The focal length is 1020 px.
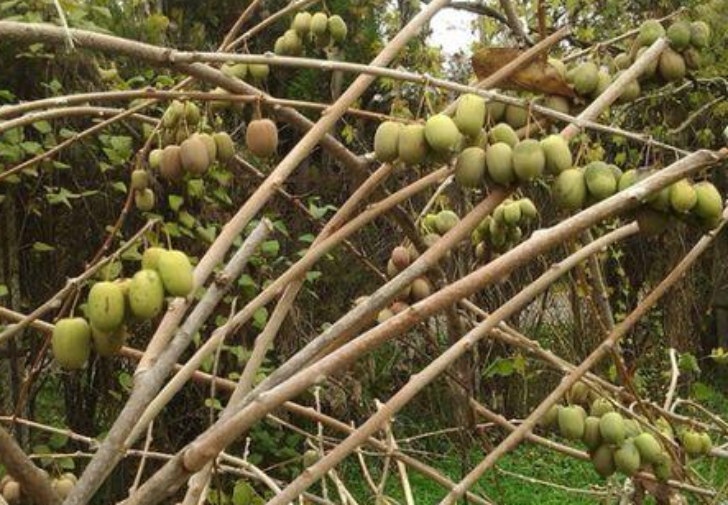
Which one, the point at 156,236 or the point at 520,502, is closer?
the point at 156,236

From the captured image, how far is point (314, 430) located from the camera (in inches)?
163

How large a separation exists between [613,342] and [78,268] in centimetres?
269

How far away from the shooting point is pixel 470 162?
0.79m

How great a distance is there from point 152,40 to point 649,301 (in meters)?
3.08

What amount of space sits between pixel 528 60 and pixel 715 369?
5.99 meters

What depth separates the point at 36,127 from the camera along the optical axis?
10.1 feet

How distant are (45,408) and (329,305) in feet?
4.29

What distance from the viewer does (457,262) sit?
13.2 feet

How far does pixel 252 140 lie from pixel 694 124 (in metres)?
5.51

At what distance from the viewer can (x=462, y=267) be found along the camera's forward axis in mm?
4546

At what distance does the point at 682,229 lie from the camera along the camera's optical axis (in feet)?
18.2

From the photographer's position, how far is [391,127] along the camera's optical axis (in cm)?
85

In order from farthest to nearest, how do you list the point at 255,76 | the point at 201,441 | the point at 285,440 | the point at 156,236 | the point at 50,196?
1. the point at 285,440
2. the point at 50,196
3. the point at 255,76
4. the point at 156,236
5. the point at 201,441

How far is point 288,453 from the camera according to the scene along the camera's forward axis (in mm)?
3752

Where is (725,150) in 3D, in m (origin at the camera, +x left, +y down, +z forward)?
(-0.28, -0.08, 0.79)

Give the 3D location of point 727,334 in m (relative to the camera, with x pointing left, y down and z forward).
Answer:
(-2.32, 0.52, 6.50)

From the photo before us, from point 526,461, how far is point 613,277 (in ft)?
5.20

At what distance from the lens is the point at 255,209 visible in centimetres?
81

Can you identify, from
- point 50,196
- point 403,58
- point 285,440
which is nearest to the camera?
point 50,196

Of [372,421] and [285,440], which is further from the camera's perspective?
[285,440]

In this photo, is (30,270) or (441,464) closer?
(30,270)

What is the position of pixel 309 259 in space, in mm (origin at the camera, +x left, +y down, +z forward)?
(41, 5, 774)
